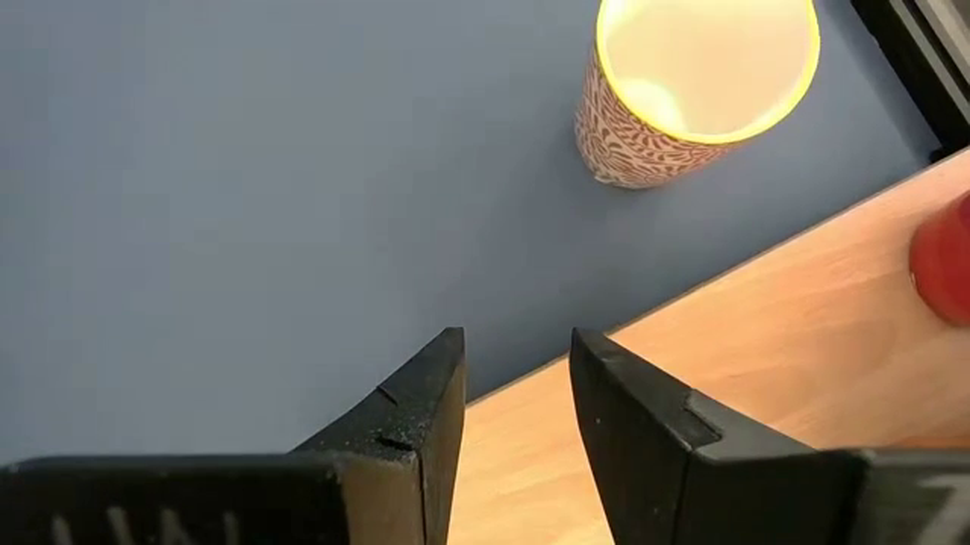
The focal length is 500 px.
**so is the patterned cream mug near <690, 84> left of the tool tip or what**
no

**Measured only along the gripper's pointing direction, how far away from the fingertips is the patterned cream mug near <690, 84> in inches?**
7.2 inches

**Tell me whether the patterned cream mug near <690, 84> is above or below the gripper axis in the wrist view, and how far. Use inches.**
up by 2.3 inches

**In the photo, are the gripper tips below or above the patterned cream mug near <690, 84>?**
below

